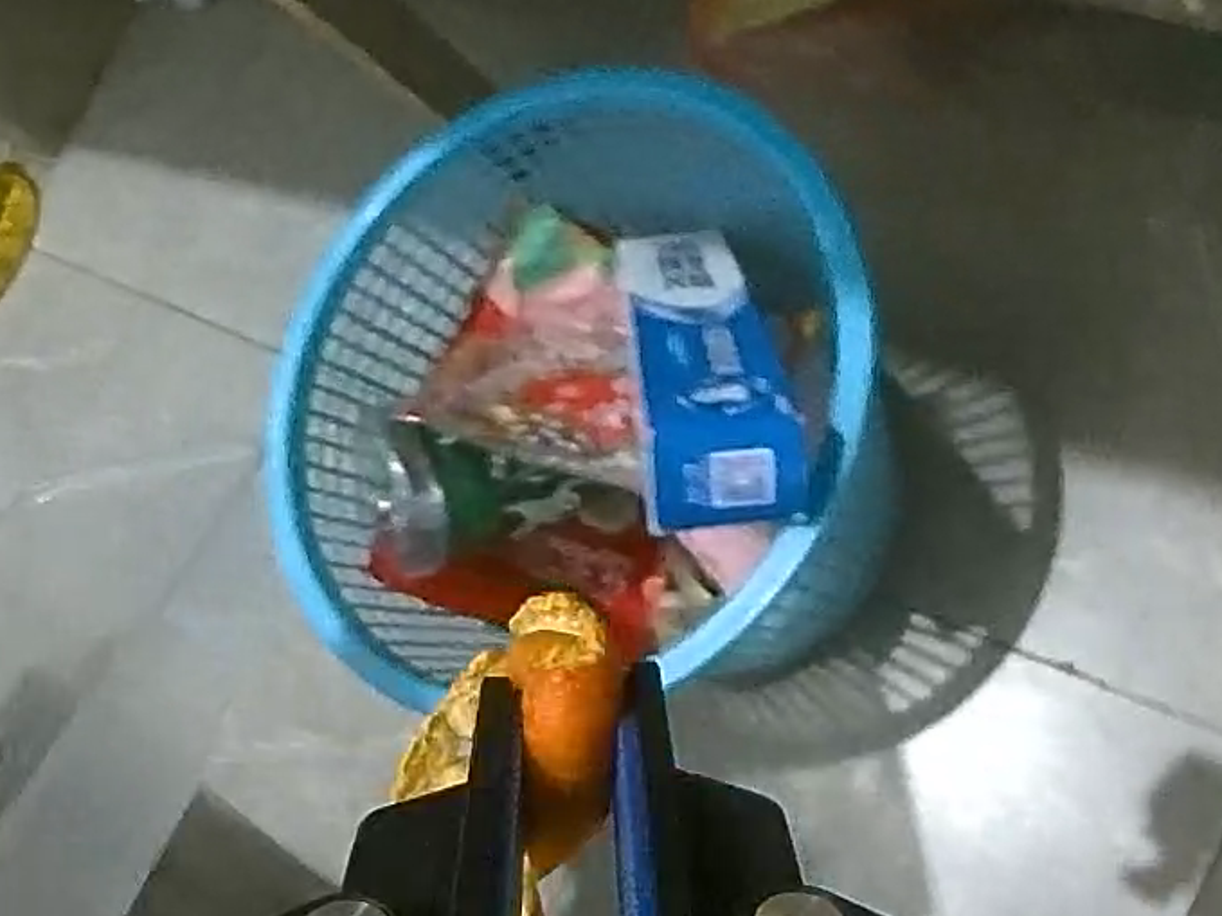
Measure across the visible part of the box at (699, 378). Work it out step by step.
Actual size ~ 4.5 cm
Edges: (636, 387), (784, 367)
Apparent size = sqrt((784 - 636)**2 + (387 - 367)**2) = 149 px
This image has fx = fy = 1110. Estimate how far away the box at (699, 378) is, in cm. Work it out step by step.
Depth = focal length * actual size / apparent size = 1110 * 4.5 / 149 = 33.5 cm
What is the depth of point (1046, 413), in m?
0.507
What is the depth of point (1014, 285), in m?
0.529
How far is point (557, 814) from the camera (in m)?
0.114
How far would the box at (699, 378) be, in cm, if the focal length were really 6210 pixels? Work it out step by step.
Depth = focal length * actual size / apparent size = 6210 * 4.5 / 149 = 187.6 cm
